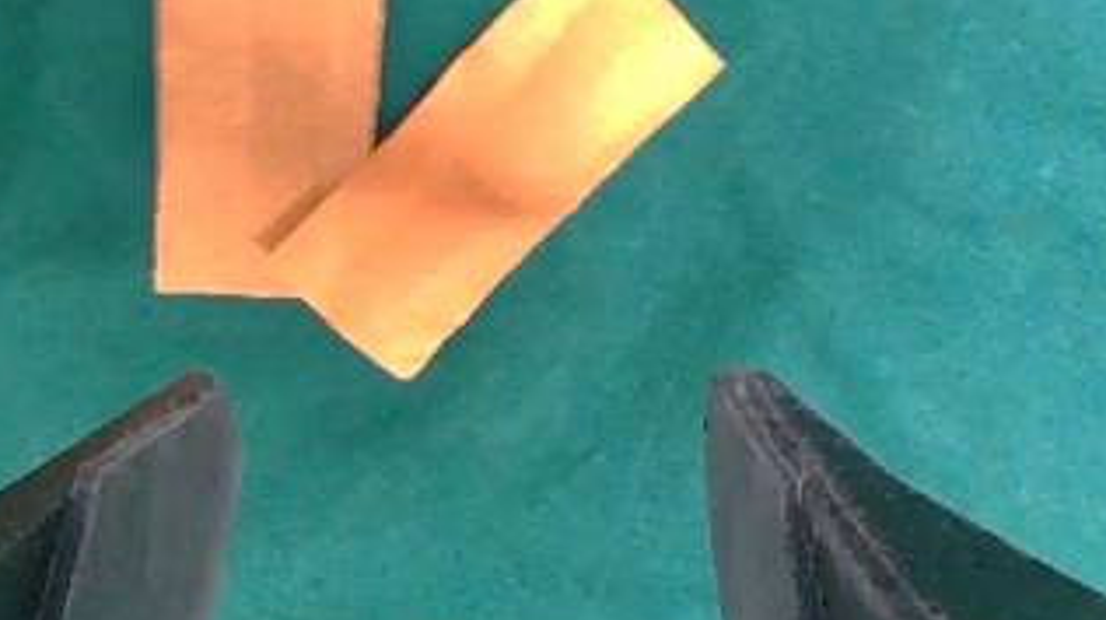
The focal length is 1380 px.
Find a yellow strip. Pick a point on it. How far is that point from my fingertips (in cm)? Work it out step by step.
Where the fingertips would meet: at (467, 403), depth ≈ 14.9 cm
Yellow strip: at (586, 64), depth ≈ 16.1 cm
Forward = object depth − fingertip depth = 16.1 − 14.9 = 1.2 cm
Right of the fingertips ≈ 1.3 cm
Down from the fingertips ≈ -3.8 cm
Distance = √(forward² + right² + down²) = √(1.2² + 1.3² + (-3.8)²) = 4.2 cm
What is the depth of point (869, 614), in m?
0.082
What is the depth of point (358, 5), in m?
0.154
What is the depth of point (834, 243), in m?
0.175
